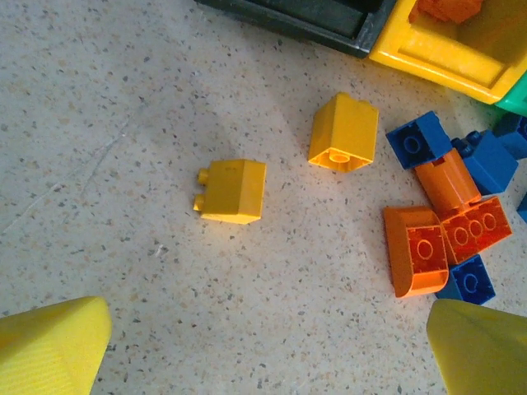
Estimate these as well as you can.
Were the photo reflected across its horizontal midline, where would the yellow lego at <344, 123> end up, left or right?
right

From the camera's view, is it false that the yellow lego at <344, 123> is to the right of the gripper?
no

